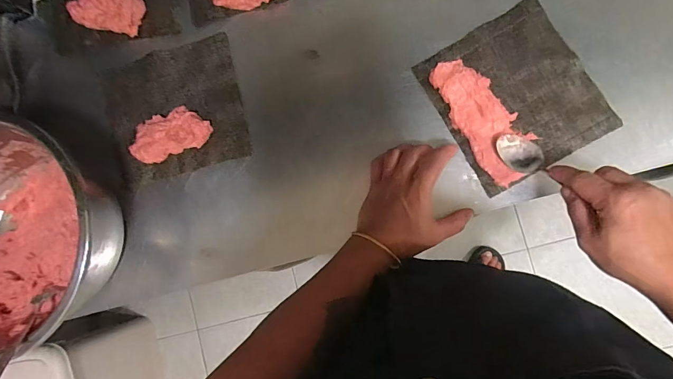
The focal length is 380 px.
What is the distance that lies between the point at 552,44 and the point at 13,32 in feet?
2.506

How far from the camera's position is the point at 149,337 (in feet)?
4.611

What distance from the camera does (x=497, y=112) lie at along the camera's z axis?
18.47 inches

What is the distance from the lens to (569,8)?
1.607 ft

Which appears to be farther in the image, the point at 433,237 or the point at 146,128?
the point at 146,128

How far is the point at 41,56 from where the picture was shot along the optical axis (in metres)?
0.588

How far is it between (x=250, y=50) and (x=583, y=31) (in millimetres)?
449

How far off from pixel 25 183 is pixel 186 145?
10.15 inches

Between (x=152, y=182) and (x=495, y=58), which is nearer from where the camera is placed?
(x=495, y=58)

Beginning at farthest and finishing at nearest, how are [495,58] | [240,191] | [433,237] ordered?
[240,191], [495,58], [433,237]

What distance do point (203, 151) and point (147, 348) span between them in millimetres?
1154

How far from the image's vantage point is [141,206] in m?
0.553

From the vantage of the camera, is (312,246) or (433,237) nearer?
(433,237)

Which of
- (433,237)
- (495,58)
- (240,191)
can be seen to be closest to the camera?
(433,237)

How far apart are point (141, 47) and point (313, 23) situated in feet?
0.850

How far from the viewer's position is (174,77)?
1.829 feet

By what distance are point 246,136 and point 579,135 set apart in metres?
0.437

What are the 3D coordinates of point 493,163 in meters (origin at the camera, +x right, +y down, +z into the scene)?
(0.198, -0.033, 0.468)

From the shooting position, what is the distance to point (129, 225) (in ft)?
1.808

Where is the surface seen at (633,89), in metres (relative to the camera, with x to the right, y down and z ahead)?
(0.377, -0.126, 0.467)

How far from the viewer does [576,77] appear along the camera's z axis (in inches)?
18.42

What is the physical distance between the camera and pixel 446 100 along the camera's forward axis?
1.597ft

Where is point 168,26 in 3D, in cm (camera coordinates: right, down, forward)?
(-24.6, -23.9, 56.6)
